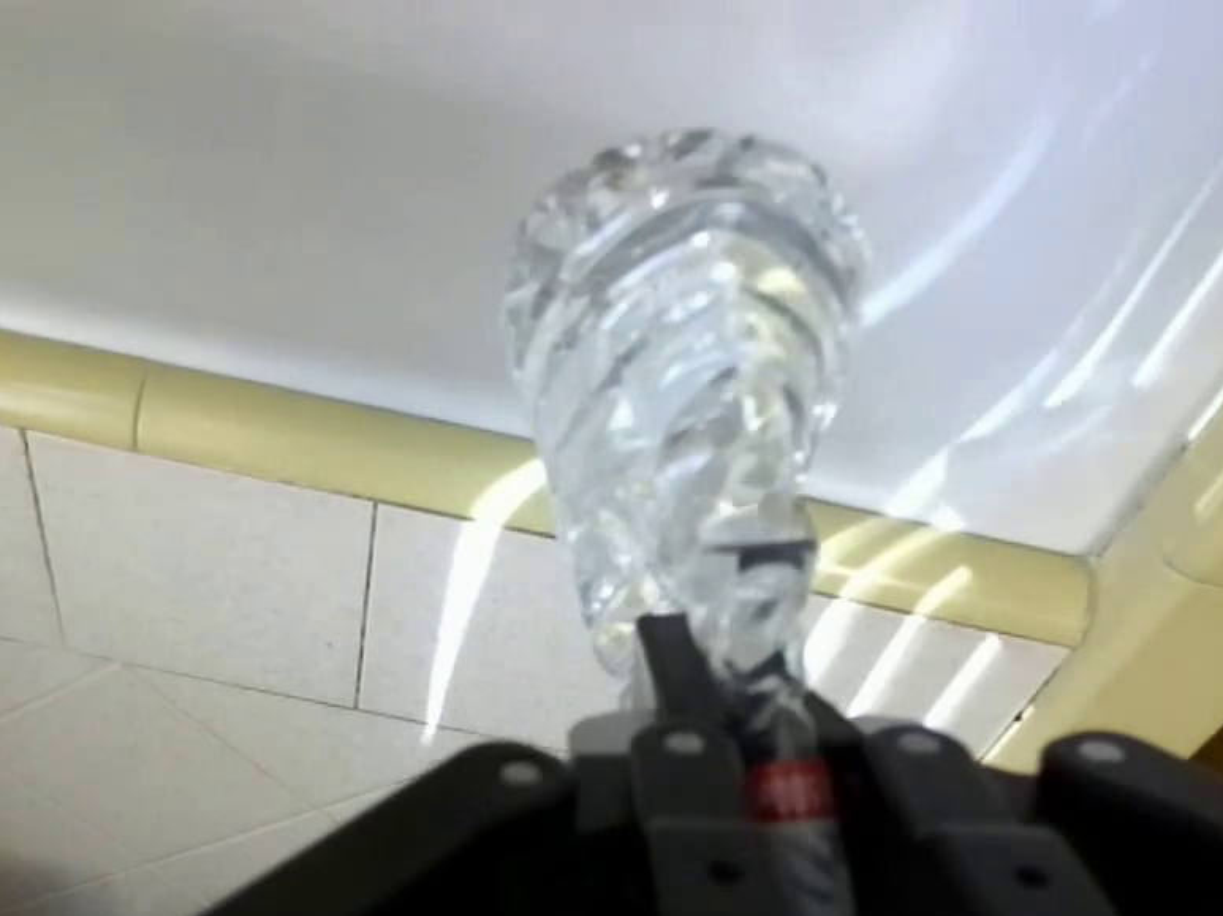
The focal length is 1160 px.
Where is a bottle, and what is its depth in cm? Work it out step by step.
Location: (687, 271)
Endpoints: (620, 676), (711, 131)
Size in the image = √((711 - 620)² + (676 - 131)²) = 553 px
True size ≈ 8.3 cm
Distance from the camera = focal length · true size / size in the image = 1160 · 8.3 / 553 = 17.4 cm
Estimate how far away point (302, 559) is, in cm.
37.6
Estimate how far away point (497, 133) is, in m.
0.420
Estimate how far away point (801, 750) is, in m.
0.131
